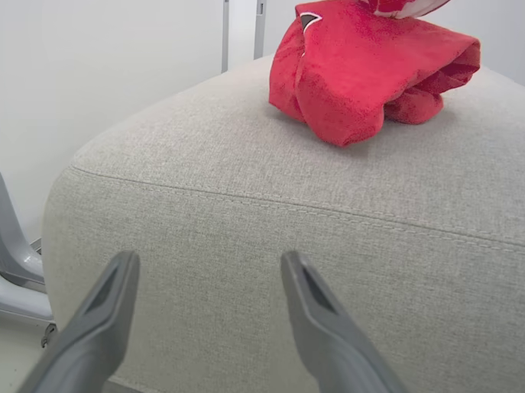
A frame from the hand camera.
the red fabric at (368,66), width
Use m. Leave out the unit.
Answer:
0.148
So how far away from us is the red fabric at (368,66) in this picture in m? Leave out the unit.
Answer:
0.267
